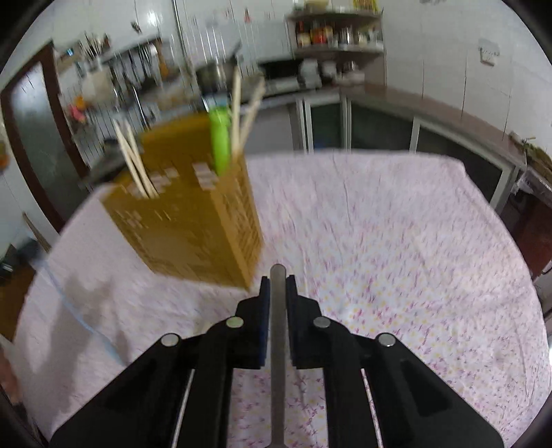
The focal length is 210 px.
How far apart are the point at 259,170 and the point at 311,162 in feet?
0.340

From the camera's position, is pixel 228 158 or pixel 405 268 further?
pixel 405 268

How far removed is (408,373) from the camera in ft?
0.166

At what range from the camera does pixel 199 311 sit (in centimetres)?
21.2

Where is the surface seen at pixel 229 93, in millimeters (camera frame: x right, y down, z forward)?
(-237, -669, 892)

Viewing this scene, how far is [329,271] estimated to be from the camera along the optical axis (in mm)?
228

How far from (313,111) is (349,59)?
862mm

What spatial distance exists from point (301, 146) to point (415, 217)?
1.072 meters

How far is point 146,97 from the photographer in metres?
0.985

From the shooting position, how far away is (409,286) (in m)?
0.194

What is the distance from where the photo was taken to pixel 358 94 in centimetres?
97.7

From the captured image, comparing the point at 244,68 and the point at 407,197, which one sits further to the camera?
the point at 244,68

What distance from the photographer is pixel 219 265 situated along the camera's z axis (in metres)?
0.204

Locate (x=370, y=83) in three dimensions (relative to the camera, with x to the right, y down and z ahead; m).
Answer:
(0.755, -1.151, 1.301)

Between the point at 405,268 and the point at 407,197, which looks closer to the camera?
the point at 405,268

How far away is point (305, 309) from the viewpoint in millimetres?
95

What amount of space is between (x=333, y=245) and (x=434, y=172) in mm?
298
